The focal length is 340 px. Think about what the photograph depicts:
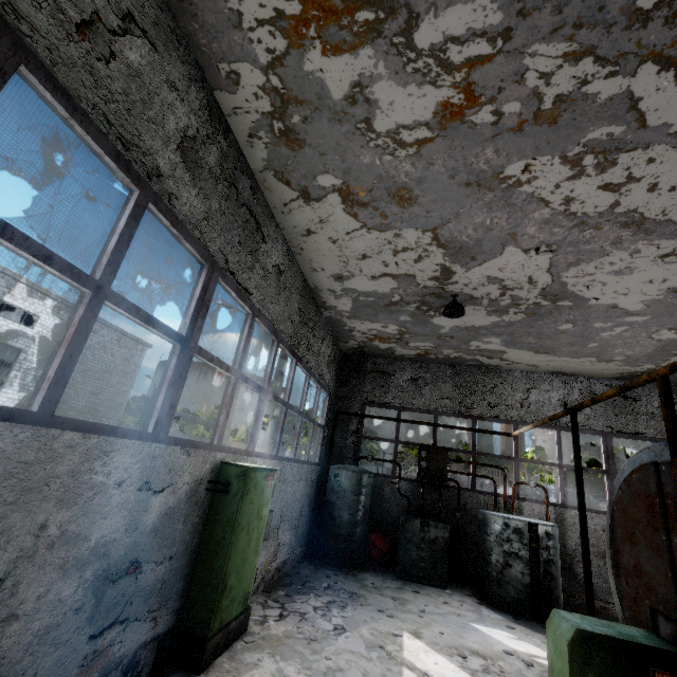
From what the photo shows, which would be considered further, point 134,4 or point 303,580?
point 303,580

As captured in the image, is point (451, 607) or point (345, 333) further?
point (345, 333)

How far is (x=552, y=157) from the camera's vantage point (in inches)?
176

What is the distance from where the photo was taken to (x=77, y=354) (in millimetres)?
2943

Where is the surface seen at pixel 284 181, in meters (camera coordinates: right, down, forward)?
(-0.90, -2.60, 5.61)

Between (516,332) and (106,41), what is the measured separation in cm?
982

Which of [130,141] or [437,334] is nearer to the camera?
[130,141]

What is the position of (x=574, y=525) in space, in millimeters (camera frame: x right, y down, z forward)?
(7121, 5623, 10195)

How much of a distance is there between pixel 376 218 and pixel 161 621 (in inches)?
261

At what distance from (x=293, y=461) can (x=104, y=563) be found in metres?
5.63

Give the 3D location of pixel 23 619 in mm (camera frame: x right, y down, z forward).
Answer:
(-2459, 2194, 2645)

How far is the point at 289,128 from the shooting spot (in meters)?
4.70

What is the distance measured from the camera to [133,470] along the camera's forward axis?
3.60m

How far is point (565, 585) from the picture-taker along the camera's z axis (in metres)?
9.71

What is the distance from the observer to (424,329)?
10180 millimetres

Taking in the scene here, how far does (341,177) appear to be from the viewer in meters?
5.34

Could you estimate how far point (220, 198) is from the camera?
186 inches

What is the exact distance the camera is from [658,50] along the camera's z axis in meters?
3.29

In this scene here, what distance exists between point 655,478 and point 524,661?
4.04 m

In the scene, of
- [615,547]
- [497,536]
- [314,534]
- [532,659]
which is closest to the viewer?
[615,547]

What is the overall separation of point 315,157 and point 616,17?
138 inches

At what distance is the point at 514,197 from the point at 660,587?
5.87m

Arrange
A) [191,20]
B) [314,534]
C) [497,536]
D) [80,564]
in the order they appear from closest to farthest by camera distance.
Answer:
[80,564], [191,20], [497,536], [314,534]
